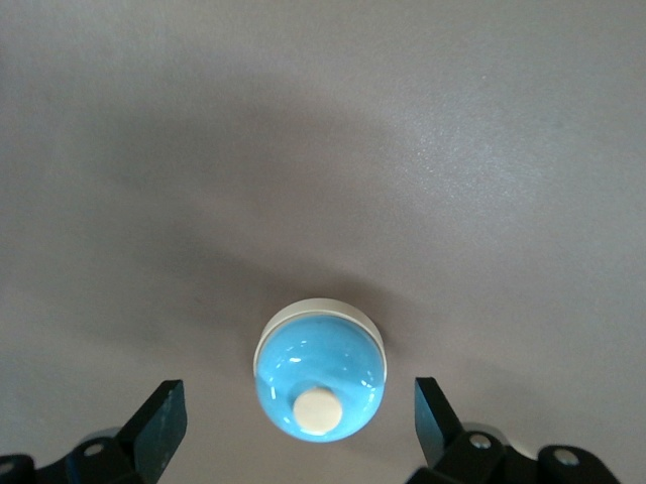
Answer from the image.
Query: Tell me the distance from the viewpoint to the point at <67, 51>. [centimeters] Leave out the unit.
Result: 16.4
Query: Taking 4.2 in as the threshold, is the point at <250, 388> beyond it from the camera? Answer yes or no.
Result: yes
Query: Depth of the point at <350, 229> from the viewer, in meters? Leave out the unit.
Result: 0.179
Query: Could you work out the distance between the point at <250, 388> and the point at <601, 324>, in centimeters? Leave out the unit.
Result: 17.5
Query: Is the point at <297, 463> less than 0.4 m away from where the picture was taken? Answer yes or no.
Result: yes
